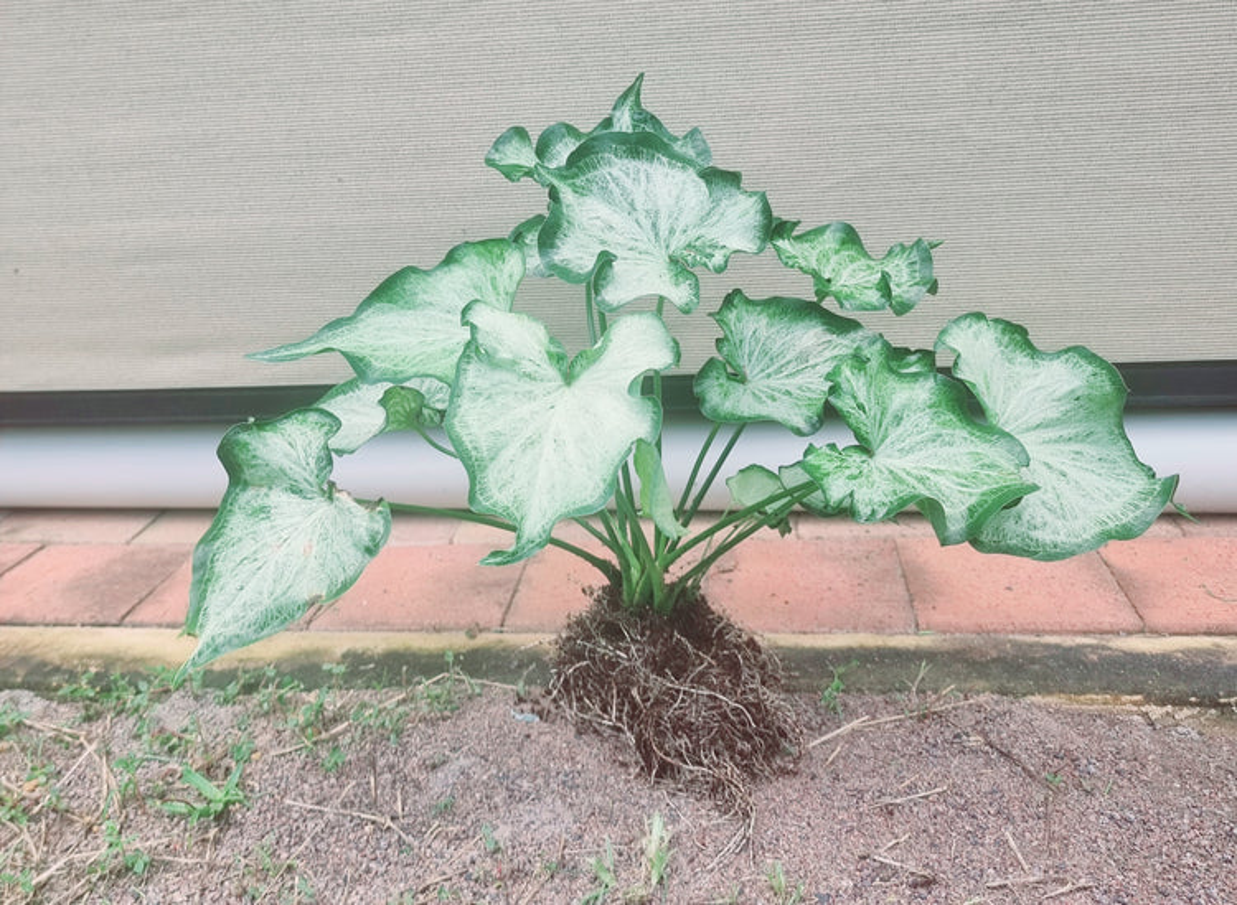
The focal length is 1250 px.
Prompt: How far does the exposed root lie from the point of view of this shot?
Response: 0.553 meters.

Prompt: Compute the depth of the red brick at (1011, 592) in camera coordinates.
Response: 0.704 meters.

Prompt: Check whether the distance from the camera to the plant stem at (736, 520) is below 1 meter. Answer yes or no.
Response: Yes.

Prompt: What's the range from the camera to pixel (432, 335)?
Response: 0.496 meters.

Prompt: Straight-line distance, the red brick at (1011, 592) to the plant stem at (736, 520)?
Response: 0.240 meters.

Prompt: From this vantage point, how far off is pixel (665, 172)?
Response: 0.495 meters.

